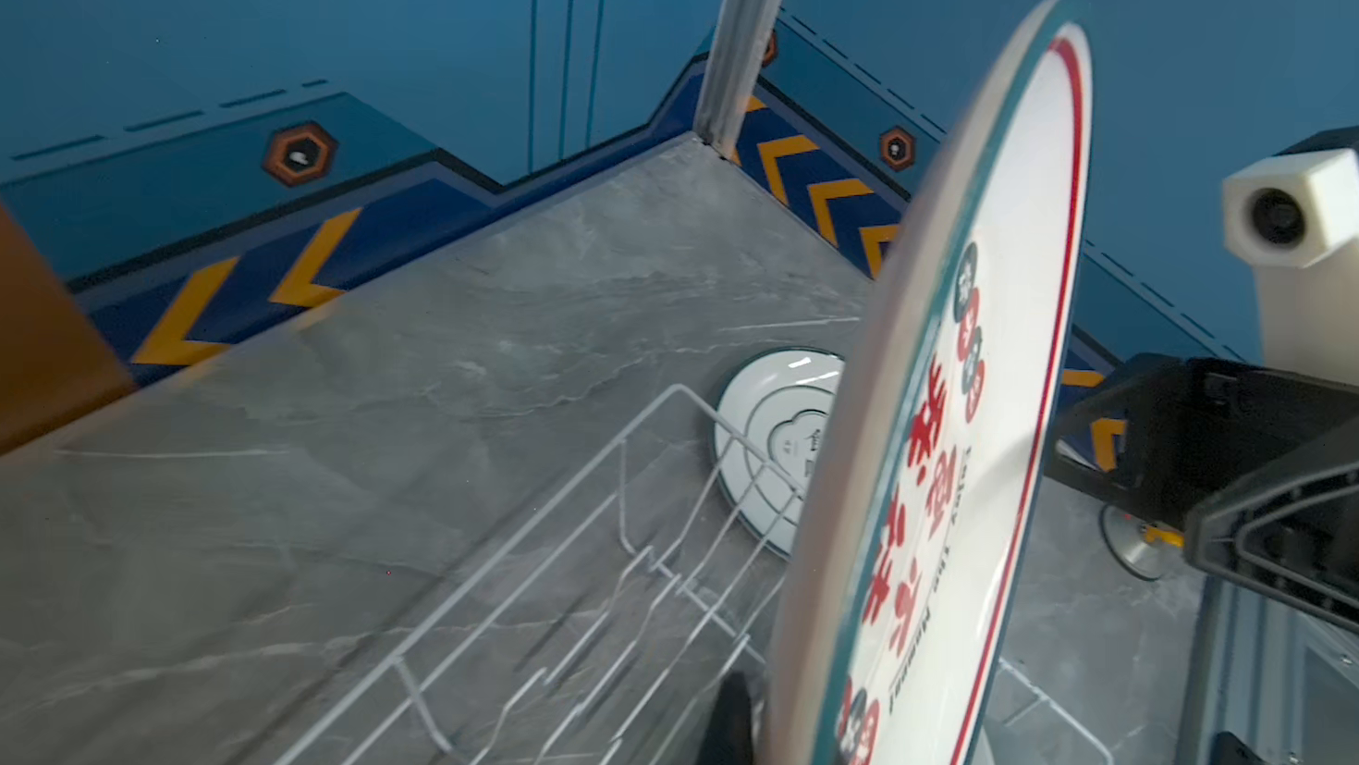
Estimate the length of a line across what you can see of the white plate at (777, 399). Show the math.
Actual span ~ 15.1 cm
Edges: (741, 519), (791, 348)
Span in the image = sqrt((791 - 741)**2 + (519 - 348)**2) = 178 px
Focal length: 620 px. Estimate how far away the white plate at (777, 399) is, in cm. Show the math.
Depth = focal length * actual span / span in the image = 620 * 15.1 / 178 = 52.6 cm
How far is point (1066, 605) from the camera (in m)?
0.54
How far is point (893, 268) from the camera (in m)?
0.07
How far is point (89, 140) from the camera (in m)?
0.32
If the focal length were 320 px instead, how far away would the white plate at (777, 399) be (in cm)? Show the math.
Depth = focal length * actual span / span in the image = 320 * 15.1 / 178 = 27.1 cm
